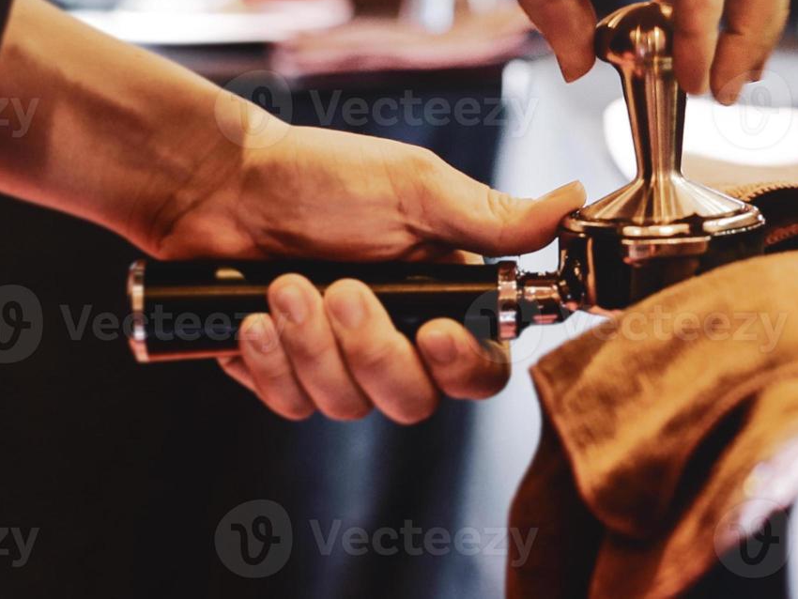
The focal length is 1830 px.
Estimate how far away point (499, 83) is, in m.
0.76
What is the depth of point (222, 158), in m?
0.67
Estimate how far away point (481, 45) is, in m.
0.76
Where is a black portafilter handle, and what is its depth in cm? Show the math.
Position in the image: (398, 286)
Edge pixels: (131, 305), (569, 290)
Size in the image = √((569 − 131)² + (305 − 290)²) = 438 px
Real size ≈ 13.5 cm
Depth = focal length × real size / size in the image = 1830 × 13.5 / 438 = 56.4 cm
